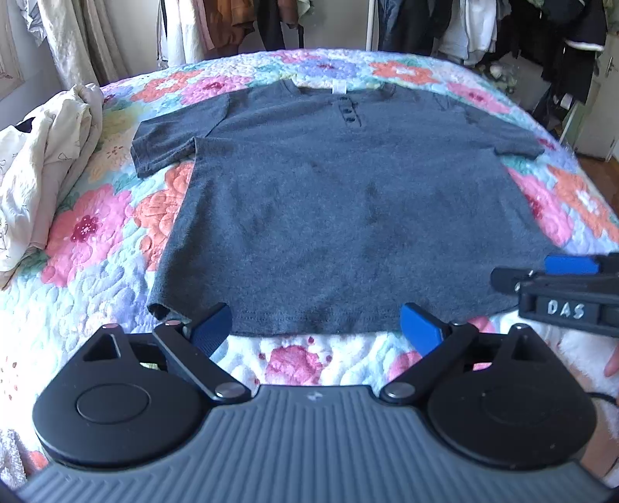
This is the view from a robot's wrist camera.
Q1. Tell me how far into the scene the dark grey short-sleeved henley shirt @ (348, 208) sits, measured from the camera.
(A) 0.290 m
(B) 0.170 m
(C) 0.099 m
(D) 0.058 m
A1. (A)

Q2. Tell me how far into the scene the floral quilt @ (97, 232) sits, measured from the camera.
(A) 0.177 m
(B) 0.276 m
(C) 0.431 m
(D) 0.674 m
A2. (B)

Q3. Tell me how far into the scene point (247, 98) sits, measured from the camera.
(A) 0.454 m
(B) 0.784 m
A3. (A)

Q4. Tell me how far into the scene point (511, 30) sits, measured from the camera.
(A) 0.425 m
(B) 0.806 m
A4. (B)

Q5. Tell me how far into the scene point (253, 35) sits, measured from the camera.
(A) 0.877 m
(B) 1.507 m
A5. (A)

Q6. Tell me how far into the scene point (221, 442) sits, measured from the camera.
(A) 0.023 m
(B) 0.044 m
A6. (B)

